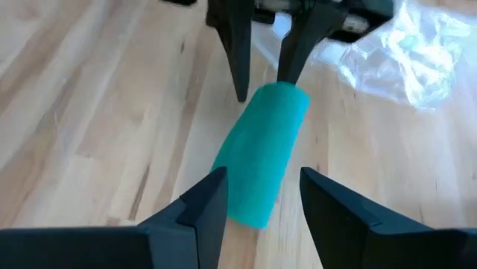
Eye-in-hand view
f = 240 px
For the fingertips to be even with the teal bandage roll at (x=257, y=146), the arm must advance 2.0 in.
